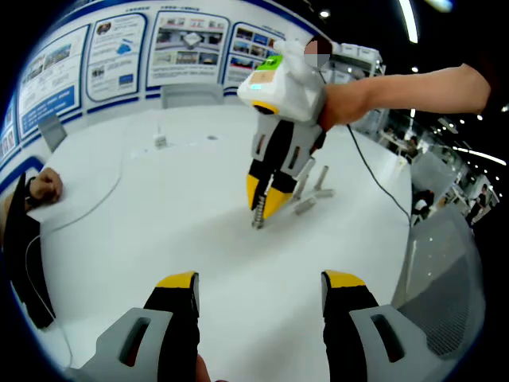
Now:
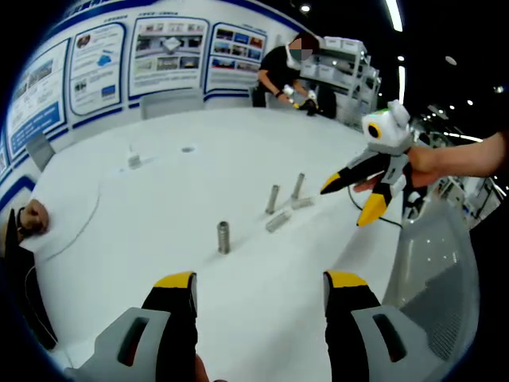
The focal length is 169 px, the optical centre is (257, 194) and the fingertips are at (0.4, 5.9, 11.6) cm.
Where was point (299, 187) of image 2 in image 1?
[322, 179]
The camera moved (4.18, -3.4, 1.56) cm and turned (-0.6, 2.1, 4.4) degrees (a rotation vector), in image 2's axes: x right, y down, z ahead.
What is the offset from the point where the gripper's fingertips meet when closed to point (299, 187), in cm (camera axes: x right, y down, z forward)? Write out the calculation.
Same point in image 1: (322, 179)
Lens distortion: too large to triangulate
Depth by eye ≈ 33.7 cm
Right of the camera ≈ 8.5 cm
Down from the camera ≈ -1.5 cm
Offset = (right, down, depth) - fingertips = (8.5, -1.5, 33.7) - (0.4, 5.9, 11.6) = (8.1, -7.4, 22.1) cm
If I closed now, would that point be between the fingertips? no
